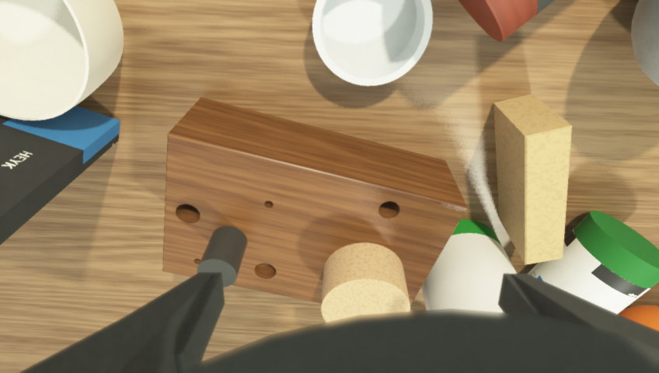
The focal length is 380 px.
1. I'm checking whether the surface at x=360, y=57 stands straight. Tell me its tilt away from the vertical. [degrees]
About 90°
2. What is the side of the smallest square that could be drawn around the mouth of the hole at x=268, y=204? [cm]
About 0.5 cm
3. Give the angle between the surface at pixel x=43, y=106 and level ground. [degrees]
About 86°
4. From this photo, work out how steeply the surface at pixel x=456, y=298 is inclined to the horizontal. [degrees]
About 90°
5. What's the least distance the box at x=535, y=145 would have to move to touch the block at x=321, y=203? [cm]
About 3.0 cm
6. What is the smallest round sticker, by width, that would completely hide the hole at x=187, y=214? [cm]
About 1.3 cm
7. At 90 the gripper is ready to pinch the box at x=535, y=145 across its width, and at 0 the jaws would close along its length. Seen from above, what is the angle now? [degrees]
About 74°
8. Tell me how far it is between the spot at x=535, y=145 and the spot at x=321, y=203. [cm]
About 10.8 cm
